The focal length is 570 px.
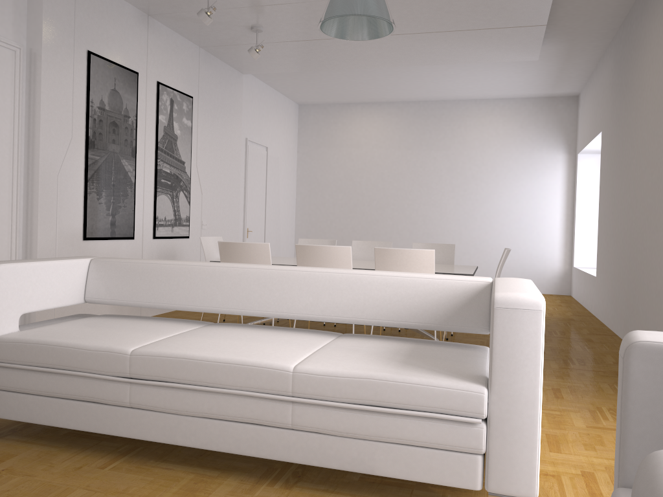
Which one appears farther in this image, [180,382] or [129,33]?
[129,33]

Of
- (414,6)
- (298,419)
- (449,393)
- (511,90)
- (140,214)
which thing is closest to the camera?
(449,393)

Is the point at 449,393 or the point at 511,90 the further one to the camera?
the point at 511,90

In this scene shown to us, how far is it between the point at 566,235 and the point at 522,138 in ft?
6.22

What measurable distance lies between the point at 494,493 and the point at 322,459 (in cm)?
65

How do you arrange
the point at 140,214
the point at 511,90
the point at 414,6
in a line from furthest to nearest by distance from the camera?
the point at 511,90
the point at 140,214
the point at 414,6

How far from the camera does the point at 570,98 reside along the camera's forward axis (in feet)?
33.1

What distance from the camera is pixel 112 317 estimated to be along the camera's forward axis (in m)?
3.28

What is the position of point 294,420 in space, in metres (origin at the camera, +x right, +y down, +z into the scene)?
(-0.15, 0.73, 2.28)

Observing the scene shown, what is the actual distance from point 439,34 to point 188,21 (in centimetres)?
285

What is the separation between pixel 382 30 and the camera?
351cm

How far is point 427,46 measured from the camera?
702 cm

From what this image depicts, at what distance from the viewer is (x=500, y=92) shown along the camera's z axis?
32.6 feet

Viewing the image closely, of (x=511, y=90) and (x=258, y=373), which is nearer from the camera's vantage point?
(x=258, y=373)

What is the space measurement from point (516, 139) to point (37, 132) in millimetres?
8044

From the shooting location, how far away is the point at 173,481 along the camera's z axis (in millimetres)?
2375

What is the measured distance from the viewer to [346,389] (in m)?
2.22

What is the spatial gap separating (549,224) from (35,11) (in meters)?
8.49

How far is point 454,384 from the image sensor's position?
6.94 feet

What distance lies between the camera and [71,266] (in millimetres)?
3183

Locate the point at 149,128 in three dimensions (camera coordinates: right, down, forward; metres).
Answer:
(-2.02, -1.20, 6.35)

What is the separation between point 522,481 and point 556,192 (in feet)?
29.2

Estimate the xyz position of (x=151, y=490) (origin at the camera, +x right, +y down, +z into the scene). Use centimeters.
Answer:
(-72, 101, 229)
